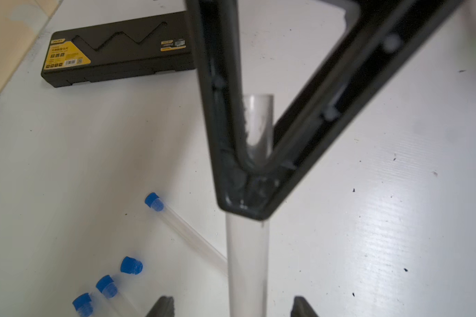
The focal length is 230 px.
**Question:** In this gripper-camera view, which is farther from the fingertips: the black case seen at (140,47) or the blue stopper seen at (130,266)?
**Answer:** the black case

**Question:** Would the test tube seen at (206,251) come within reach after the fingertips travel 30 cm straight toward it?
**Answer:** yes

